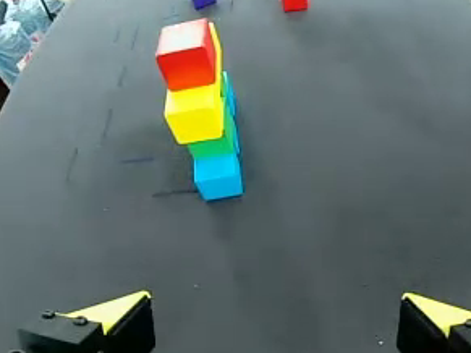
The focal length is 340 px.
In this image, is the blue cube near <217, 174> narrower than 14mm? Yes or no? No
